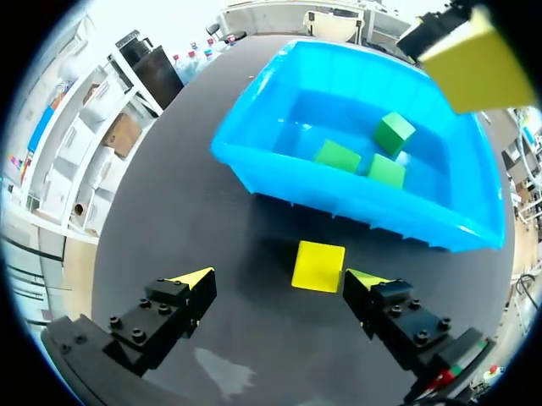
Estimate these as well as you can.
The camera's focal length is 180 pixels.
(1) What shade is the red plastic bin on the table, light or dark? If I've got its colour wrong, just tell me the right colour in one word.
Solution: Blue
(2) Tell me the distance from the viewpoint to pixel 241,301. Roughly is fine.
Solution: About 13 cm from the camera.
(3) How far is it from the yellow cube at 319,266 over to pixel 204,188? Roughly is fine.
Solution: It comes to 13 cm.
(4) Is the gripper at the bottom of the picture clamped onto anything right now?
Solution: No, its jaws are open
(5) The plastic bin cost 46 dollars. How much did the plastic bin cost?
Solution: The plastic bin cost 46 dollars.
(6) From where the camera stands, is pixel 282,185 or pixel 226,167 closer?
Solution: Looks like pixel 282,185.
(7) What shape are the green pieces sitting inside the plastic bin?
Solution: The green pieces are shaped like cubes.
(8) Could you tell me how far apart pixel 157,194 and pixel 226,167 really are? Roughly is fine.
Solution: ~9 cm
